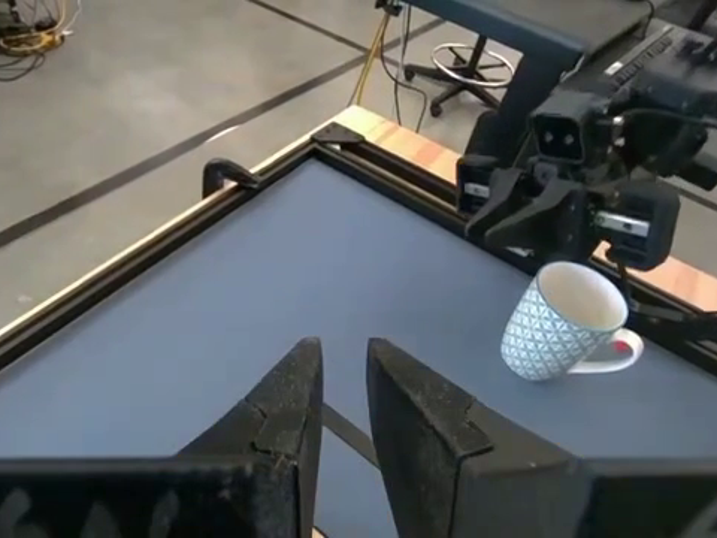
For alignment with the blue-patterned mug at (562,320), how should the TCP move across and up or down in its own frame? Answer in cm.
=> It's 21.9cm to the right and 12.9cm down in the gripper's frame.
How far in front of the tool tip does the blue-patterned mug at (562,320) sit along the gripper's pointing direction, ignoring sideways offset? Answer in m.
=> 0.290m or so.
